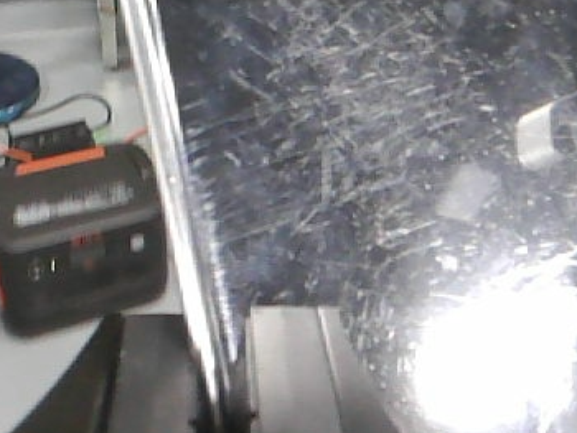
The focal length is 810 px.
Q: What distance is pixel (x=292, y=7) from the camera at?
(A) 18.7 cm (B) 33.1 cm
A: A
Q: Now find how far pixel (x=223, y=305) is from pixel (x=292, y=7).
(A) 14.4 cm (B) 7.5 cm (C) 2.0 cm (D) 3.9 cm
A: B
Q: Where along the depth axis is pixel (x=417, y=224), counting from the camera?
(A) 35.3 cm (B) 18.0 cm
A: B
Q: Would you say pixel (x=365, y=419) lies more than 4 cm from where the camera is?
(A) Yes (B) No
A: A
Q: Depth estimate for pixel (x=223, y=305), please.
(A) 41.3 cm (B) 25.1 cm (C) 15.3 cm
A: C
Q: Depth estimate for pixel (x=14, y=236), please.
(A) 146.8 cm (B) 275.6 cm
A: A
